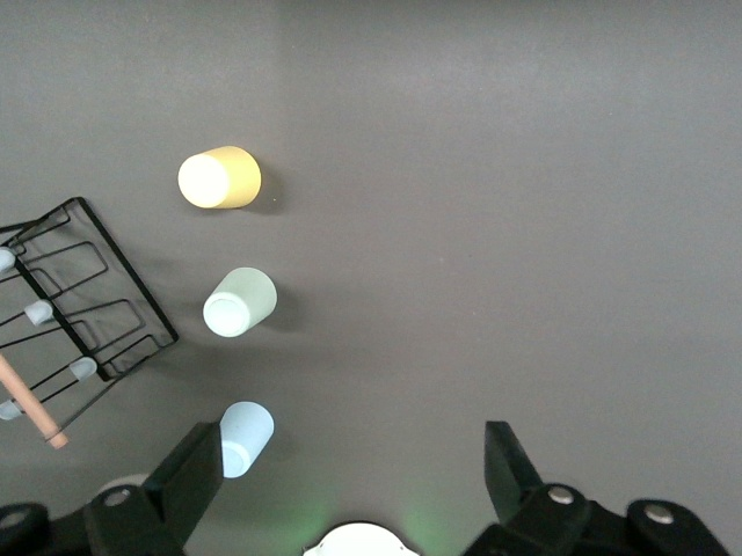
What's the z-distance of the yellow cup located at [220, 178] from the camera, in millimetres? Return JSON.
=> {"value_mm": 481}
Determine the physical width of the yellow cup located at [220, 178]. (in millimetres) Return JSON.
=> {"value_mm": 68}
